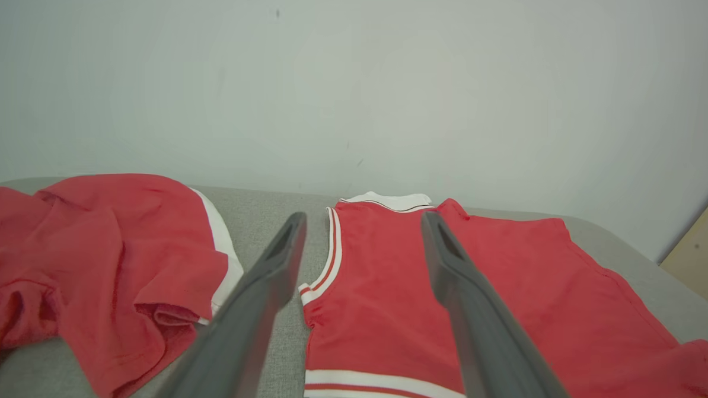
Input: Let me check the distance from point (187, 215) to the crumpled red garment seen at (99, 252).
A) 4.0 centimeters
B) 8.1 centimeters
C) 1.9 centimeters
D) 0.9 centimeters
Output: B
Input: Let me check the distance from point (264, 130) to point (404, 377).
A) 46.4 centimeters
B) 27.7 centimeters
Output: A
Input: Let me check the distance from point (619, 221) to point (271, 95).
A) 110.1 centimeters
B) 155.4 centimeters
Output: A
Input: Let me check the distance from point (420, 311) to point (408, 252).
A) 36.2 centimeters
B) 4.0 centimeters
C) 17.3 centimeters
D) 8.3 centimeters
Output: D
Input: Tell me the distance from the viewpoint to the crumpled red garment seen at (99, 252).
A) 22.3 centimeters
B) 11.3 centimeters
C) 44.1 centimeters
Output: A
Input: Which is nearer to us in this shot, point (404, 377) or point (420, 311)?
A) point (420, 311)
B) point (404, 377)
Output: B
